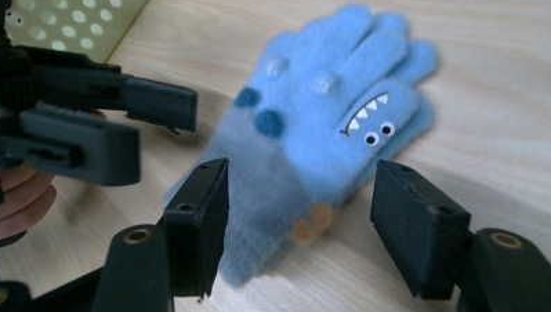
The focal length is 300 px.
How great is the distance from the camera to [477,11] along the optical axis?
13.5 cm

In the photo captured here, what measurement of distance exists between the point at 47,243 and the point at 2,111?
0.535ft

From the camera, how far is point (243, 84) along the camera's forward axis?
186 millimetres

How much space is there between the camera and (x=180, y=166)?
18.7cm

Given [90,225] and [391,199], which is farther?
[90,225]

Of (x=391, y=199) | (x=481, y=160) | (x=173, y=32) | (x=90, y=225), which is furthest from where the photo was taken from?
(x=173, y=32)

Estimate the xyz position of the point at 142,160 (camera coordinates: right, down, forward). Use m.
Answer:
(-0.092, 0.003, 0.206)

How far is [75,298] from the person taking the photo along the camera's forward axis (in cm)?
6.0

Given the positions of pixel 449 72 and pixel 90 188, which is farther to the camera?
pixel 90 188

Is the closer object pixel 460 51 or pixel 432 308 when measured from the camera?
pixel 432 308

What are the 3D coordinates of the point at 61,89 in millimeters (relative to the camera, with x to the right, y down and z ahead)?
(-115, -36, 159)

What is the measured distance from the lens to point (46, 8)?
0.746 feet

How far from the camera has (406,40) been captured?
0.140m

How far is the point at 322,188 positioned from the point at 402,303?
0.052m

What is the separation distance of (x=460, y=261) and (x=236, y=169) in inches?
3.87

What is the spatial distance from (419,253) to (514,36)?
10.9cm

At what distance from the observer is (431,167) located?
0.398ft

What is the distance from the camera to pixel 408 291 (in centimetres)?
11.0

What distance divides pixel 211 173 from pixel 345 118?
0.072m

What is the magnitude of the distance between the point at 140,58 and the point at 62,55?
0.289 feet

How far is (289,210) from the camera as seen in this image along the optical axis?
0.129m

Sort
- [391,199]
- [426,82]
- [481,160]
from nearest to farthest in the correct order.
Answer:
[391,199] < [481,160] < [426,82]

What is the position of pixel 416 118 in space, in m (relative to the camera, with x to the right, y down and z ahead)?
(0.059, -0.016, 0.126)
